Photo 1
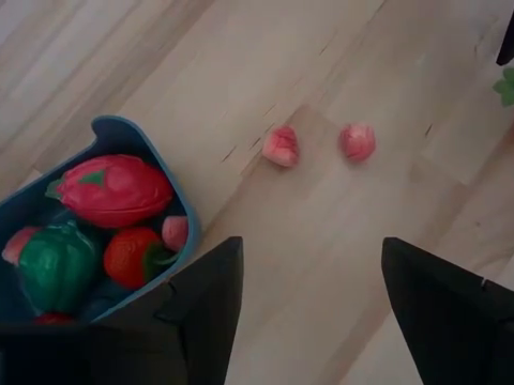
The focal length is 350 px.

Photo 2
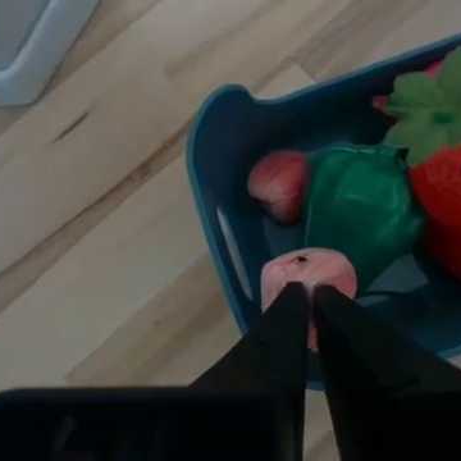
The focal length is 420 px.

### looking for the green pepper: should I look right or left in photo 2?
right

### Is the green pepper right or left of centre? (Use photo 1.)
left

